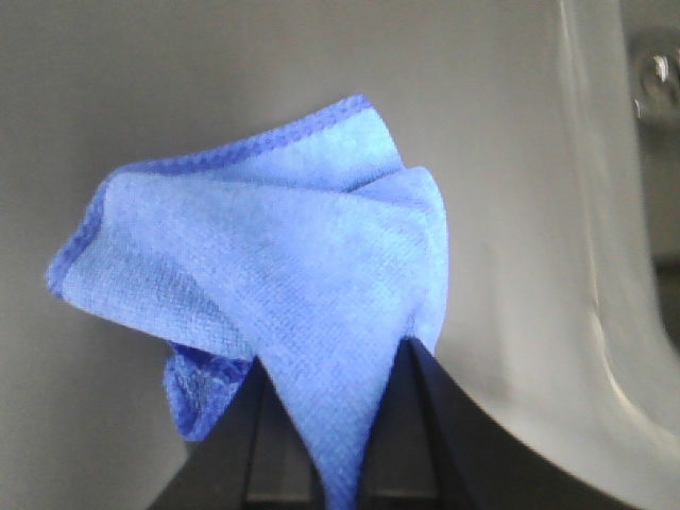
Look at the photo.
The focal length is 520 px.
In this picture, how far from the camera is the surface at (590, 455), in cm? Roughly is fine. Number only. 19
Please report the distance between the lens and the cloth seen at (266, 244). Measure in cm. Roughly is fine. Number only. 11
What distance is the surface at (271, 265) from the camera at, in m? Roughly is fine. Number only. 0.11
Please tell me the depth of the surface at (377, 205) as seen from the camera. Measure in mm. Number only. 132
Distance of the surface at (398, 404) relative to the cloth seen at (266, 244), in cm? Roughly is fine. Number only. 4
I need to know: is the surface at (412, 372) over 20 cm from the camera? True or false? false
